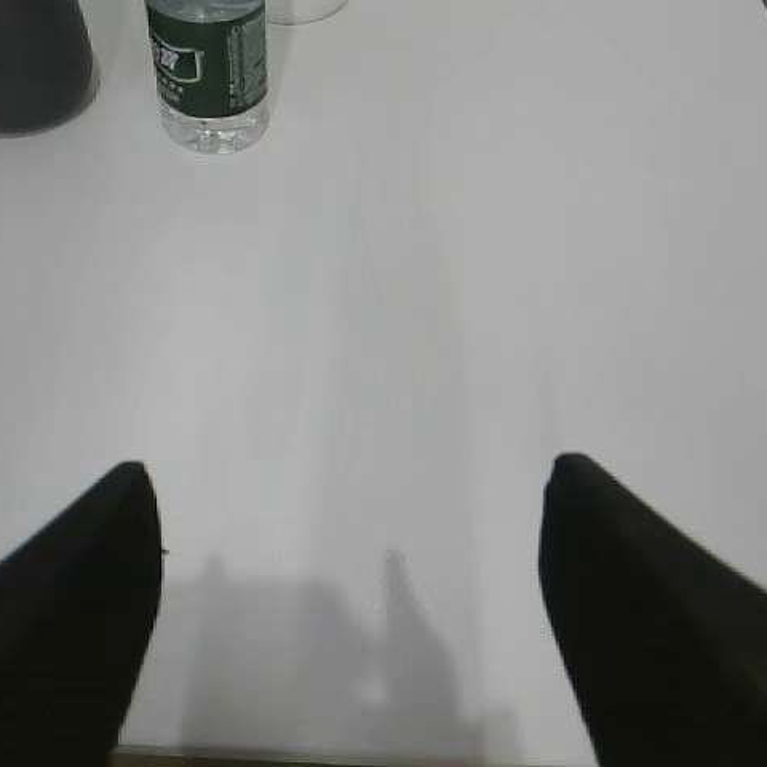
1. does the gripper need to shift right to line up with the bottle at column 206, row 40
no
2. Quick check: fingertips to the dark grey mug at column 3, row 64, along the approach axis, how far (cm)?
30 centimetres
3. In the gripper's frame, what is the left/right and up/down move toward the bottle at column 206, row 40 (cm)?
6 centimetres to the left / 5 centimetres up
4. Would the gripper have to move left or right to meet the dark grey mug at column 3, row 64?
left
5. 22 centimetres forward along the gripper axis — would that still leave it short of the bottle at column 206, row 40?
yes
